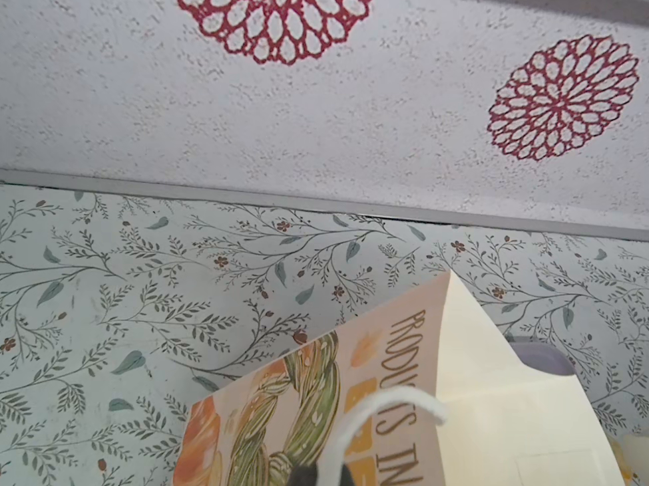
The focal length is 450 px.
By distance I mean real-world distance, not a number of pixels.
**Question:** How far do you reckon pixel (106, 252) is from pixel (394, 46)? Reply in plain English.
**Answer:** approx 15.3 inches

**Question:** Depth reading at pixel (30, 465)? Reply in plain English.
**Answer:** About 15.0 inches from the camera.

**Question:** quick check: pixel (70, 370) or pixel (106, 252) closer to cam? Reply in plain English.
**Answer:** The nearer one is pixel (70, 370).

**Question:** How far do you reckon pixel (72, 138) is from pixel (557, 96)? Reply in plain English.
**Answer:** Roughly 23.4 inches.

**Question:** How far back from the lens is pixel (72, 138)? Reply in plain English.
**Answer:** It's 21.5 inches away.

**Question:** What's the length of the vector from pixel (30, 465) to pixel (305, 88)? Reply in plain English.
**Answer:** roughly 17.1 inches

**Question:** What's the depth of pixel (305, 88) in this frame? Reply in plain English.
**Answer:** I'd say 20.3 inches.

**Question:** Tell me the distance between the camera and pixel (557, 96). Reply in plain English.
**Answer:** About 21.3 inches from the camera.

